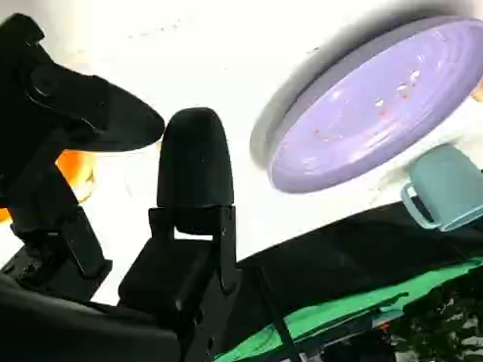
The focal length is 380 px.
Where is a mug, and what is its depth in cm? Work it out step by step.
Location: (452, 186)
Opposite edges: (425, 153), (467, 223)
Span in pixels = sqrt((467 - 425)**2 + (223 - 153)**2) = 82 px
True span ~ 10.6 cm
Distance = focal length * true span / span in pixels = 380 * 10.6 / 82 = 49.1 cm
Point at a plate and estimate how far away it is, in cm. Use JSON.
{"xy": [383, 103], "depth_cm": 35.4}
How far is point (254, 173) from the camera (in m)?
0.37
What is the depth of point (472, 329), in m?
1.62
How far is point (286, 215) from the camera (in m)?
0.49
